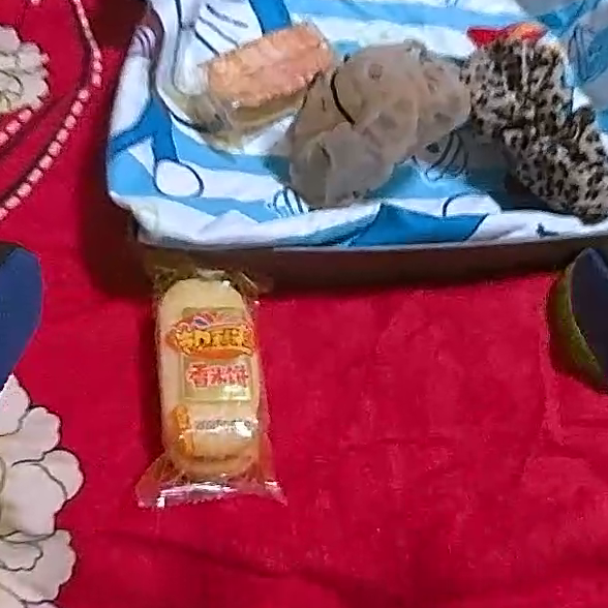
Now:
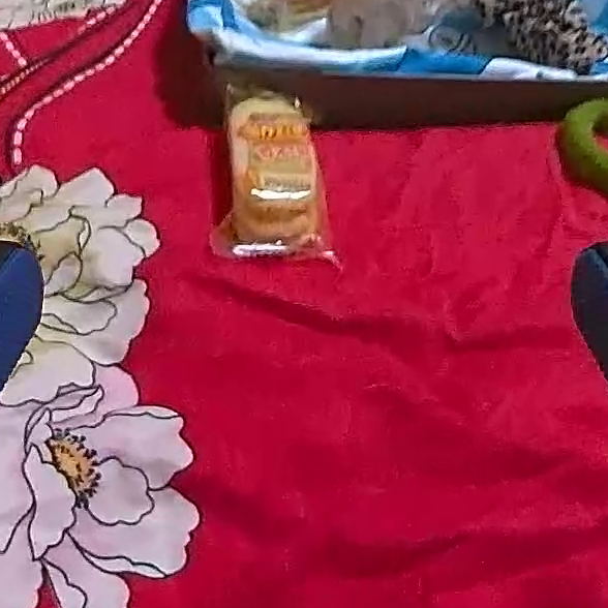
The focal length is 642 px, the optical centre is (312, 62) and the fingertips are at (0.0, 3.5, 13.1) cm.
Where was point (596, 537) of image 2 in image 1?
out of view
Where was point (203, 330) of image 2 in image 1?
[132, 586]
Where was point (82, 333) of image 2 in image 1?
[10, 569]
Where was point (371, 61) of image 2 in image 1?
[335, 229]
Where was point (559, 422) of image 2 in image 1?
out of view
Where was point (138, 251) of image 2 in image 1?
[58, 490]
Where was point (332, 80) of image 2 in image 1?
[285, 255]
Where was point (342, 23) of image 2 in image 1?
[305, 151]
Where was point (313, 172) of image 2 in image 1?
[256, 390]
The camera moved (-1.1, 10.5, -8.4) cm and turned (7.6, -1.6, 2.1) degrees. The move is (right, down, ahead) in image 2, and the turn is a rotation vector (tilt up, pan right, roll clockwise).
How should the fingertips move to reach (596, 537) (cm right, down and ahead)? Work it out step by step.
Same point in image 1: out of view, so can't triangulate
Depth by eye: about 15.3 cm
Right of the camera: about 9.4 cm
Down from the camera: about 15.7 cm
Offset = (right, down, depth) - fingertips = (9.4, 15.7, 15.3) - (0.0, 3.5, 13.1) = (9.4, 12.2, 2.2) cm
Would closing now pinch that exact spot? no
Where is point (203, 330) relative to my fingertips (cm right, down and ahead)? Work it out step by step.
Same point in image 1: (132, 586)
Lens distortion: too large to triangulate
Depth by eye: about 22.2 cm
Right of the camera: about -4.1 cm
Down from the camera: about 10.0 cm
Offset = (right, down, depth) - fingertips = (-4.1, 10.0, 22.2) - (0.0, 3.5, 13.1) = (-4.1, 6.5, 9.1) cm
Would closing now pinch that exact spot? no
